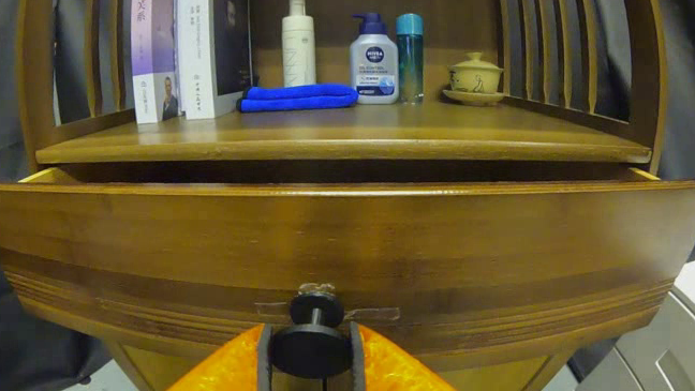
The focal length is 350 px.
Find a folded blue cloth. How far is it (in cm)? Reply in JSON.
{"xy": [300, 98], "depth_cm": 38.7}
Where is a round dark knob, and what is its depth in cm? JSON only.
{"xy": [312, 348], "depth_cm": 13.4}
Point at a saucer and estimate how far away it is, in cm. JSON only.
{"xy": [473, 98], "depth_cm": 42.0}
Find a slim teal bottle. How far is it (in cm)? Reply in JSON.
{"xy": [410, 57], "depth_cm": 42.0}
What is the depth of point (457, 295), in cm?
16.3
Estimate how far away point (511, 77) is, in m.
0.47
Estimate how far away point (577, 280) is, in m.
0.16
